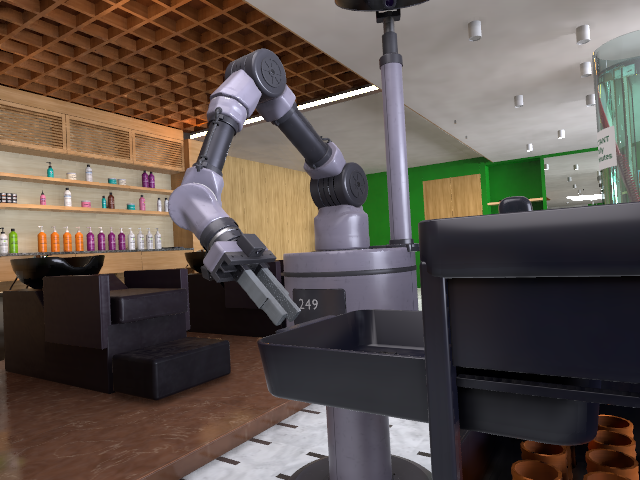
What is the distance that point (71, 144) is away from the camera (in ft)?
15.930

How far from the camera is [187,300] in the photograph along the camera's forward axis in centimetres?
317.3

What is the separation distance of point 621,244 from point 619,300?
4.1 centimetres

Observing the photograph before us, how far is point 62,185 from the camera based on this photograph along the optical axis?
16.542ft

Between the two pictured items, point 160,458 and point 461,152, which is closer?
point 160,458

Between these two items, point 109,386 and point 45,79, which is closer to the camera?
point 109,386

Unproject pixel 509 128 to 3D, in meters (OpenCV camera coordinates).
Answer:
(2.542, -1.496, 5.955)

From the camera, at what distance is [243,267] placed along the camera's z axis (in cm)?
69.1

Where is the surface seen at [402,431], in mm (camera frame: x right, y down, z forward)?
(391, 907, 2101)

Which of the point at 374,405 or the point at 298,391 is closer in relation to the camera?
the point at 374,405

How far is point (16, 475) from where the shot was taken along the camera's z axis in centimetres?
168.3

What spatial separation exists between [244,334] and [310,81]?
267.9cm

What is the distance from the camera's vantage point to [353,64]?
11.893 ft

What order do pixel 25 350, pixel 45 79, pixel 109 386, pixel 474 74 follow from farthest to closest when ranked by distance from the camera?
1. pixel 45 79
2. pixel 474 74
3. pixel 25 350
4. pixel 109 386

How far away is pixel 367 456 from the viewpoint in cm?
106.7

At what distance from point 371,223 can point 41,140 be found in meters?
6.516

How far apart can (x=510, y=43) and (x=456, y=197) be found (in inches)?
219.72

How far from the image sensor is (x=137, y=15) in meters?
3.231

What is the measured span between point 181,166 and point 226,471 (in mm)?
4985

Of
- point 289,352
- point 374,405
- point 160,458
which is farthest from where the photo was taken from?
point 160,458

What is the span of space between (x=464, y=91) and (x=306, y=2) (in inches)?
90.41

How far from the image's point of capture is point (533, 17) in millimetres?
3015

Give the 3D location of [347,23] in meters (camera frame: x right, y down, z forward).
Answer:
(0.184, -1.445, 2.963)
